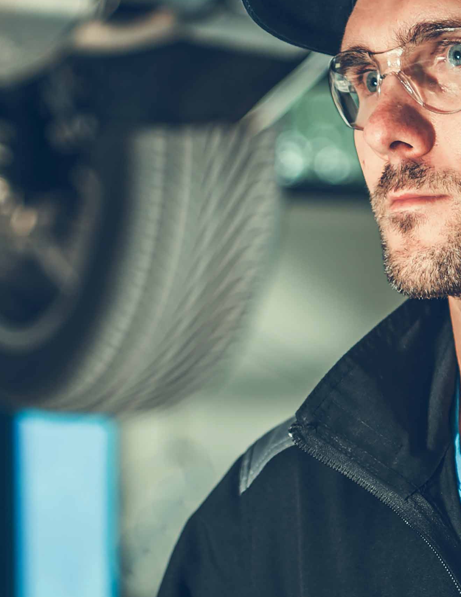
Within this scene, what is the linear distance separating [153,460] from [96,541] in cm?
182

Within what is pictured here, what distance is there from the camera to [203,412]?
4780 millimetres

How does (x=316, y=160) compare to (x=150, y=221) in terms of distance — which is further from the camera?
(x=316, y=160)

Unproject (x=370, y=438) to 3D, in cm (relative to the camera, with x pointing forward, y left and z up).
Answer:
(81, -9, -9)

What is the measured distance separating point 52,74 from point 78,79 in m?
0.11

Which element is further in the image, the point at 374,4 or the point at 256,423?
the point at 256,423

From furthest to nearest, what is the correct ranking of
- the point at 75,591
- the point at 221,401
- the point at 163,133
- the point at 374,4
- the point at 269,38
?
the point at 221,401, the point at 75,591, the point at 163,133, the point at 269,38, the point at 374,4

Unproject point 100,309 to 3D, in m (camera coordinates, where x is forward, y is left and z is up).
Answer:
(1.70, 0.17, -0.01)

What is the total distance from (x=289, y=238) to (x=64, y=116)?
10.6 feet

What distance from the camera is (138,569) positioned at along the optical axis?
458cm

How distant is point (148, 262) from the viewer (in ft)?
5.40

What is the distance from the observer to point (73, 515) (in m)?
2.91

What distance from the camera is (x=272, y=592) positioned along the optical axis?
83cm

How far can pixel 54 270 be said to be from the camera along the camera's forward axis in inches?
72.8

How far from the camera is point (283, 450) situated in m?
0.87

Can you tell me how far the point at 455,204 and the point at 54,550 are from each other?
233 cm

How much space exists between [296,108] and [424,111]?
4.28 metres

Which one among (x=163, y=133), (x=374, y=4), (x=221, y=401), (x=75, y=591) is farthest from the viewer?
(x=221, y=401)

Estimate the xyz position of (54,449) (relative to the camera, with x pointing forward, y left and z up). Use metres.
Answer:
(2.87, 0.39, -0.34)

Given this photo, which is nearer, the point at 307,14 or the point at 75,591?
the point at 307,14

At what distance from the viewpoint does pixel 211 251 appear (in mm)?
1701

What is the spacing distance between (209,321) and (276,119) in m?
0.38

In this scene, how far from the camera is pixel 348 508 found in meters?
0.81
